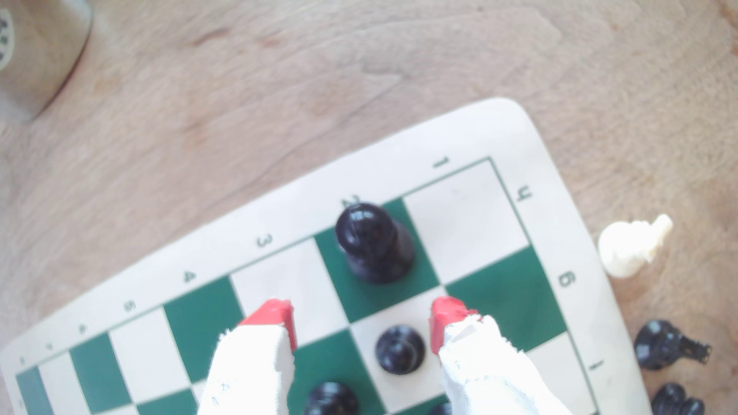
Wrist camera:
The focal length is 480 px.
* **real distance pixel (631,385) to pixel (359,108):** 16.2 cm.
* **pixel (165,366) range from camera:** 17.5 cm.
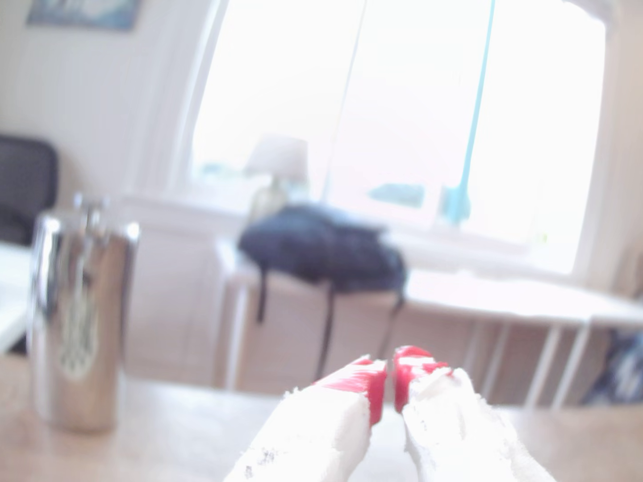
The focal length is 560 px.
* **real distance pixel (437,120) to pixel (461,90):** 17.0 cm.
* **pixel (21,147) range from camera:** 160.6 cm.
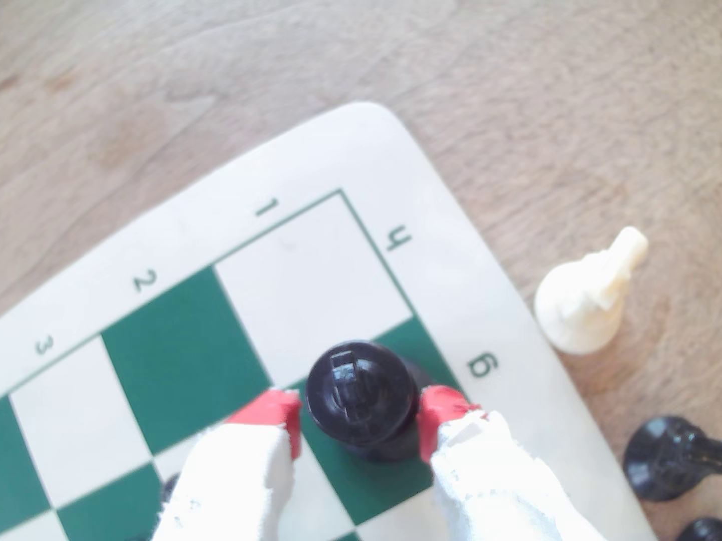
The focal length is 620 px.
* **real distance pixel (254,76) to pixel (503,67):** 7.2 cm.
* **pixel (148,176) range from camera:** 16.6 cm.
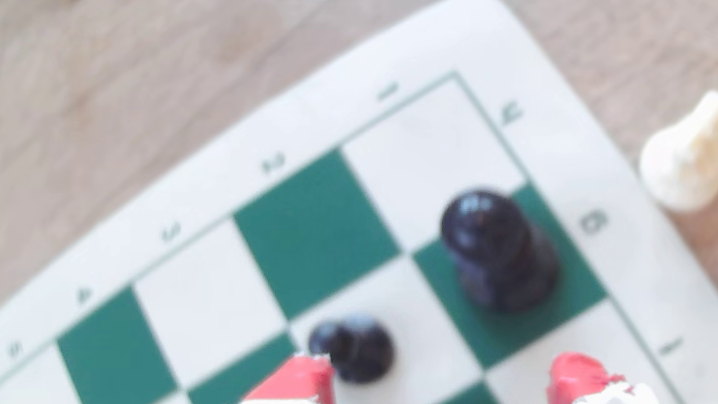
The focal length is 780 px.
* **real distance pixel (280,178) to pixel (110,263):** 6.1 cm.
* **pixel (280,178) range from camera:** 21.3 cm.
